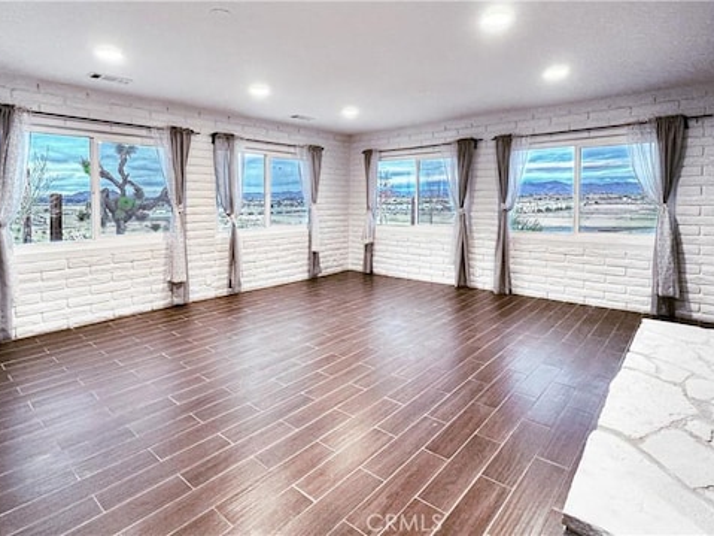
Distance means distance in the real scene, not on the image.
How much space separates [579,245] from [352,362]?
359 cm

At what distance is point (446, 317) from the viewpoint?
4726 millimetres

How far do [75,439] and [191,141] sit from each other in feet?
13.0

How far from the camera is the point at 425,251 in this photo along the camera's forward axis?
686 centimetres

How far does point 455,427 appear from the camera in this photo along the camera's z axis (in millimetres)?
2429

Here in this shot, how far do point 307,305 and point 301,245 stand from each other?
1.86 m

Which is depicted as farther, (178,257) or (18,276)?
(178,257)

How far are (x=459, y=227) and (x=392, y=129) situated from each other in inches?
80.4

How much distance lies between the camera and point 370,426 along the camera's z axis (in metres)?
2.43

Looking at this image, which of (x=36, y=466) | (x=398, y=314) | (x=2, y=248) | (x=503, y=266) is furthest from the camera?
(x=503, y=266)

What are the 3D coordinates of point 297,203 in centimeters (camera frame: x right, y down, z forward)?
(-98, -105, 687)

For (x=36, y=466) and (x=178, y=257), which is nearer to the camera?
(x=36, y=466)

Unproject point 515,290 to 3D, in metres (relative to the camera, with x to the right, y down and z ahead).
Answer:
(2.15, 0.31, 5.90)

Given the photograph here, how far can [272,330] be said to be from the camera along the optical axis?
4187mm

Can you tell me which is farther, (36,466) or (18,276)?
(18,276)

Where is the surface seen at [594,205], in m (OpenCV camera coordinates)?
(2.91, -0.77, 5.38)

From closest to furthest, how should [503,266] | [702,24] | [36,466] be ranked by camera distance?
[36,466] → [702,24] → [503,266]

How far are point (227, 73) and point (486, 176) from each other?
374 cm

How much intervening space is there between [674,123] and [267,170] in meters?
4.98

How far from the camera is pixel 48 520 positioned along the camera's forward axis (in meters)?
1.63

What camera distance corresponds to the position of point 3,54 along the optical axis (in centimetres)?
326

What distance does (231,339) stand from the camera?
12.8ft

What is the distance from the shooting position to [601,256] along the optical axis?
5.24 meters
